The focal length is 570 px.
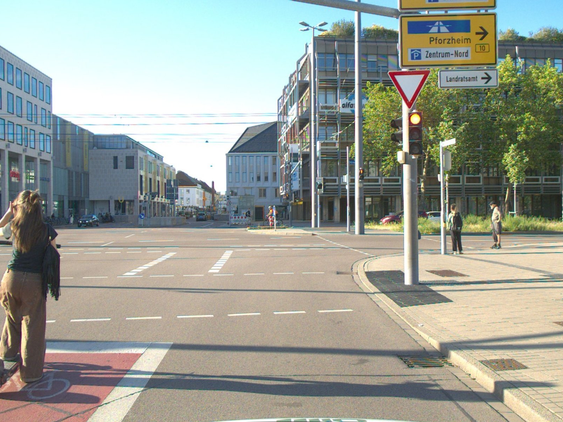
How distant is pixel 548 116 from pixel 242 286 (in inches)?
2162

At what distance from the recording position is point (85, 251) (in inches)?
776

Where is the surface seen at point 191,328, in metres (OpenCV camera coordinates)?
(-1.15, 1.42, 7.27)

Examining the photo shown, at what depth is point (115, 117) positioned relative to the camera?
3341 centimetres

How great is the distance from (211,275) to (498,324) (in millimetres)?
7077

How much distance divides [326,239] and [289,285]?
1437 cm

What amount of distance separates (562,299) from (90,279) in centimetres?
902

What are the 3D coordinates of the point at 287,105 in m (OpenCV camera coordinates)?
(0.82, -13.63, 76.91)

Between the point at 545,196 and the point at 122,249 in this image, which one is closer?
the point at 122,249

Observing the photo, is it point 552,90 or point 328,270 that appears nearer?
point 328,270

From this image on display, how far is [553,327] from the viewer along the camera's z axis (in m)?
6.85

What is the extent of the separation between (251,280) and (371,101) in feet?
186

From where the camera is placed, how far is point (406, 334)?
280 inches

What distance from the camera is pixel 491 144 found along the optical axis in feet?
184

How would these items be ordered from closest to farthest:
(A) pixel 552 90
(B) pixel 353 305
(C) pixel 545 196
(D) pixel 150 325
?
1. (D) pixel 150 325
2. (B) pixel 353 305
3. (A) pixel 552 90
4. (C) pixel 545 196

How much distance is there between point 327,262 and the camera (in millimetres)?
15837

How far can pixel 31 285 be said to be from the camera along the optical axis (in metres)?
4.92

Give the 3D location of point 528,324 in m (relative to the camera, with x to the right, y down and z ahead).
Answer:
(3.11, 1.36, 7.11)

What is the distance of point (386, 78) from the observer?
11.2 meters

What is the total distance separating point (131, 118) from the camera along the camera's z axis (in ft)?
110

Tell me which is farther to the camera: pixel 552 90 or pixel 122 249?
pixel 552 90

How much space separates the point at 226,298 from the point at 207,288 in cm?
119

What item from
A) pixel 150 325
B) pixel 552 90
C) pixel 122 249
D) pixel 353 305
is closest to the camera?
pixel 150 325
